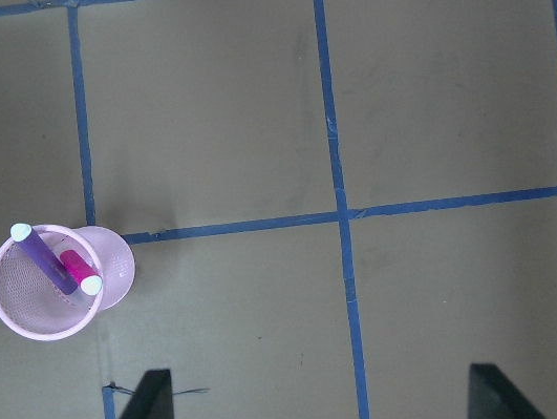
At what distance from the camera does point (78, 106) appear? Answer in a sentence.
I'd estimate 48.0cm.
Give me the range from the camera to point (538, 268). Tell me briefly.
About 48.1cm.
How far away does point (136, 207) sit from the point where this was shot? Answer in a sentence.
The camera is 48.0cm from point (136, 207).
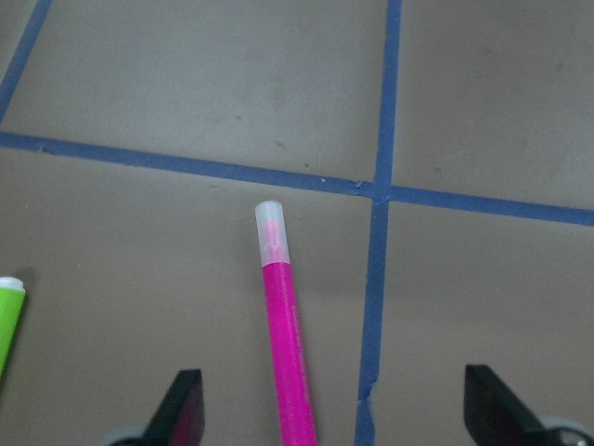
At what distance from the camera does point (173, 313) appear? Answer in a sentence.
I'd estimate 22.9cm.
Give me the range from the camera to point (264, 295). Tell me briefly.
About 23.3cm.
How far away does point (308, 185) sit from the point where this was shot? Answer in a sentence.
The camera is 25.6cm from point (308, 185).
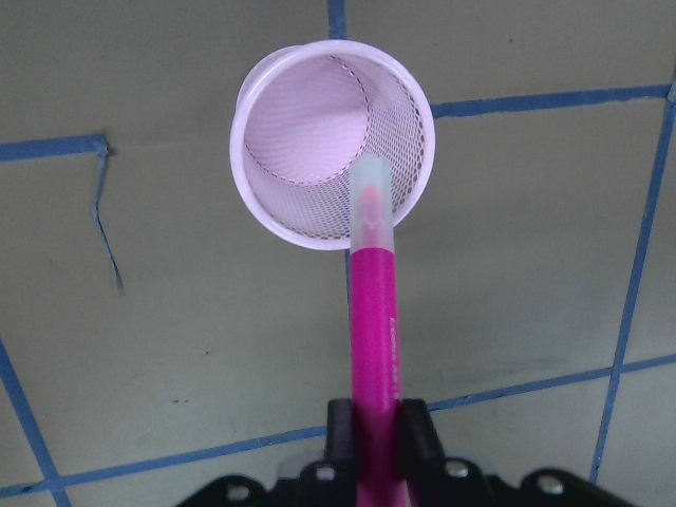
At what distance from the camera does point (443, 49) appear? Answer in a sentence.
I'd estimate 30.0cm.
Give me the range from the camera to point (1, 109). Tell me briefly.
About 26.5cm.
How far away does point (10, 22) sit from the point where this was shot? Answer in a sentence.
The camera is 25.0cm from point (10, 22).
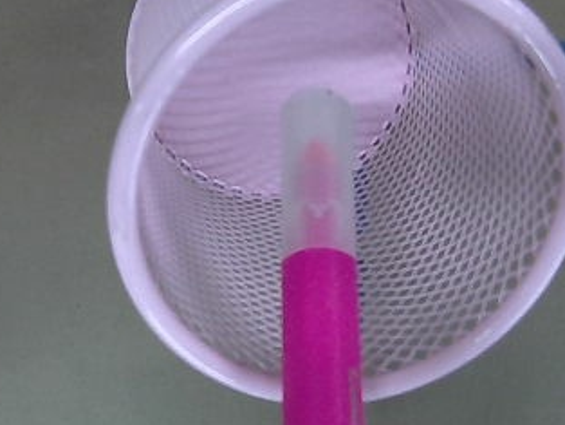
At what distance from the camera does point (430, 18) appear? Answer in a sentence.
I'd estimate 21.3cm.
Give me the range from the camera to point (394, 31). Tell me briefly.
About 23.7cm.
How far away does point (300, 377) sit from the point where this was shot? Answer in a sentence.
The camera is 15.8cm from point (300, 377).
